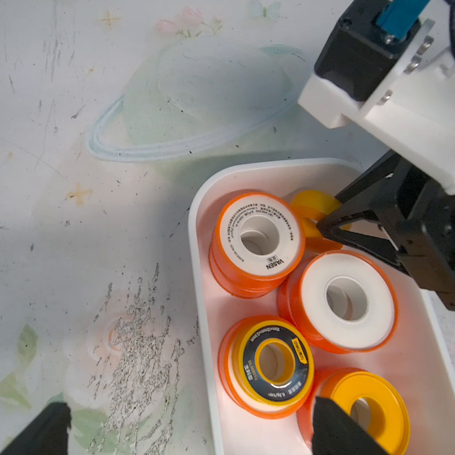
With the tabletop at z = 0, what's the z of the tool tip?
approximately 7 inches

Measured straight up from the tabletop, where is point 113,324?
approximately 0 inches

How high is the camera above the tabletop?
approximately 11 inches

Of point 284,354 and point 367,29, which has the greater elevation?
point 367,29

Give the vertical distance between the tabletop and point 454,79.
approximately 7 inches

